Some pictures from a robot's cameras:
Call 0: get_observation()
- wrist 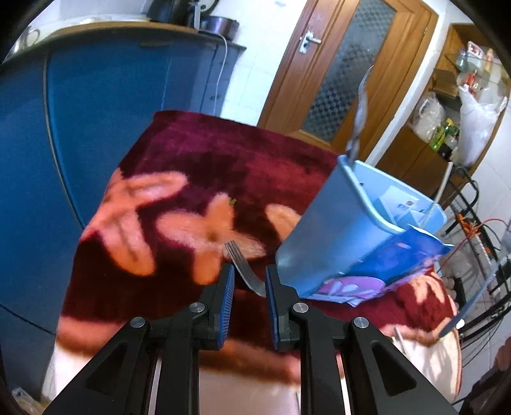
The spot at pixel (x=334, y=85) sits 100.2 cm from the camera.
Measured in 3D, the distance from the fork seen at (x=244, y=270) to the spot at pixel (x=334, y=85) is 137.1 cm.
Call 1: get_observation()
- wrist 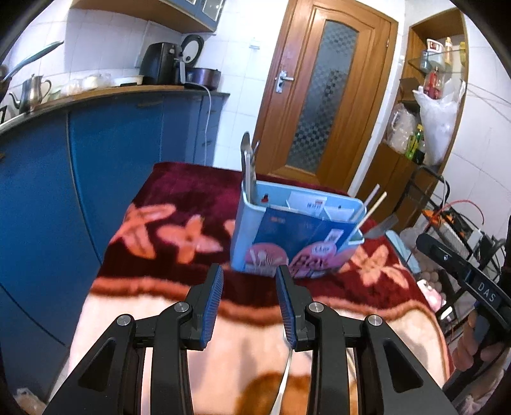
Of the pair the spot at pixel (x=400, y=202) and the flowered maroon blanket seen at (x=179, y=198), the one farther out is the spot at pixel (x=400, y=202).
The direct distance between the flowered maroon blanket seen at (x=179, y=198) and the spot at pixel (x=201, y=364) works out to 29.7 cm.
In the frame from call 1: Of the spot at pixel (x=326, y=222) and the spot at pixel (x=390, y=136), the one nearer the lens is the spot at pixel (x=326, y=222).
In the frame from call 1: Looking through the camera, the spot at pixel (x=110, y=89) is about 37.4 cm away.
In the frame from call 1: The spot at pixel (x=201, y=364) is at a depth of 15.2 cm.
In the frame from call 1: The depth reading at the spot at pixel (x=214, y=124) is 133.8 cm.
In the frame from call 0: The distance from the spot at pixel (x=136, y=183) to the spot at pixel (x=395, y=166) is 129.8 cm.
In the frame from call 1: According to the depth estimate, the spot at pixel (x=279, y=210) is 20.1 cm from the camera.
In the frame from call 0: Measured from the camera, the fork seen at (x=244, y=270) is 16.7 cm away.
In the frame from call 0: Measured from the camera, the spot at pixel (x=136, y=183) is 18.1 cm away.
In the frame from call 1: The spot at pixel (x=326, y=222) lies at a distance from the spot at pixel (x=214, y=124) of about 137.6 cm.
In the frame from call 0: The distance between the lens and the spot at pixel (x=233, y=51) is 89.5 cm.
